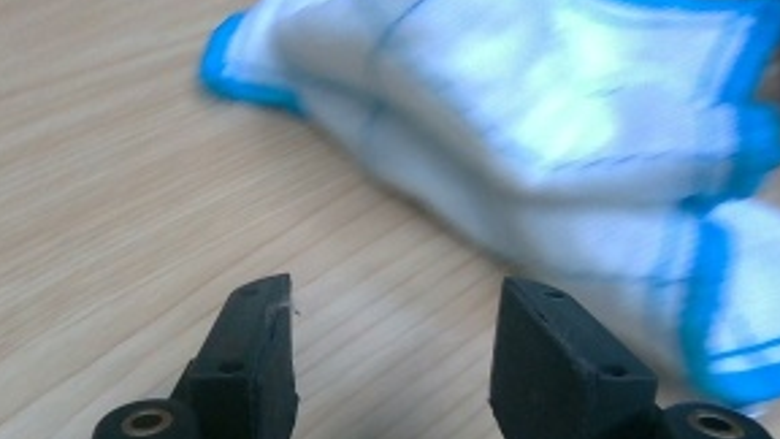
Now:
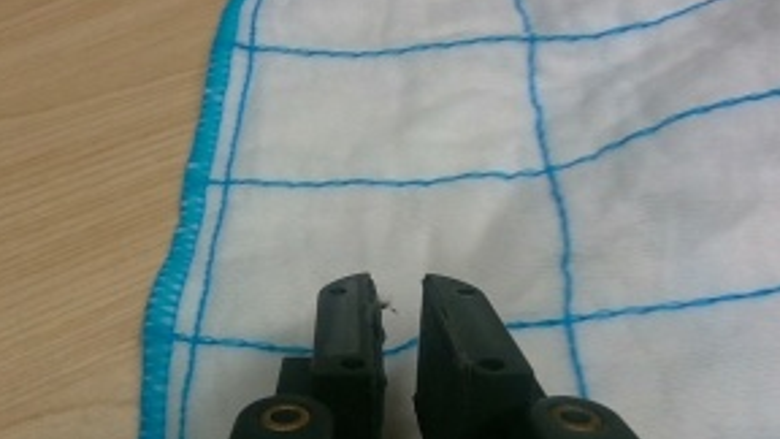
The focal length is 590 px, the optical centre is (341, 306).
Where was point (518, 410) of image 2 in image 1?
on the gripper
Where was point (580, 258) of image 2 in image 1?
hidden
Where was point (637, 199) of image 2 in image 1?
hidden
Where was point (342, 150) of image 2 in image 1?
out of view
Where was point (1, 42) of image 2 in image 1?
out of view
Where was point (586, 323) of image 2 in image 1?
out of view
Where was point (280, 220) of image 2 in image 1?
out of view
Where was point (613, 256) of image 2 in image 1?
hidden
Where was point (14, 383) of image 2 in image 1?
out of view
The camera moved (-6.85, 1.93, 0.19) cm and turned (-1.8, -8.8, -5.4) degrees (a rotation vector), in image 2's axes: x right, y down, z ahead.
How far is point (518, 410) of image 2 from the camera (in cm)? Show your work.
Match in image 1: it moves with the camera, so can't triangulate
Depth: about 7.0 cm
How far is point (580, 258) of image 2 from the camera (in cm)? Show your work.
Match in image 1: hidden, so can't triangulate
Depth: about 13.8 cm
